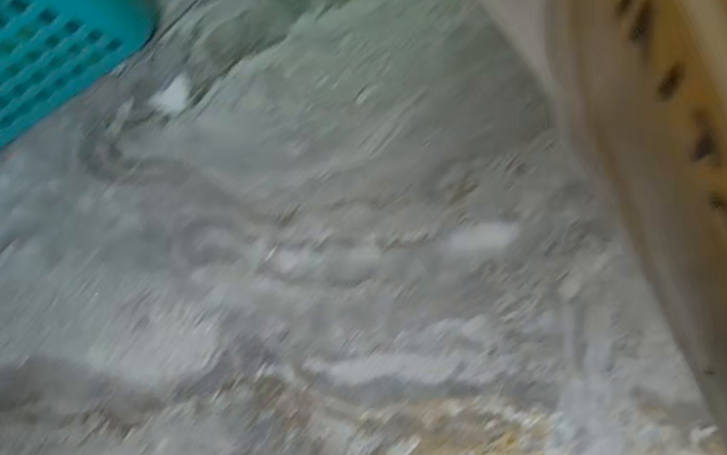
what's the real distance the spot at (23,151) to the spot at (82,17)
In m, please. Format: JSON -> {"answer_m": 0.096}
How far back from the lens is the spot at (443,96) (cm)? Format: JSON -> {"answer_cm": 25.8}
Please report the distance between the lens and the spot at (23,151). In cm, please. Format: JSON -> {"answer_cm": 33.4}
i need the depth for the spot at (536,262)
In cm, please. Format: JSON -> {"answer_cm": 23.1}
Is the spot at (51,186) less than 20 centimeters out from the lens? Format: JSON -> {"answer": false}
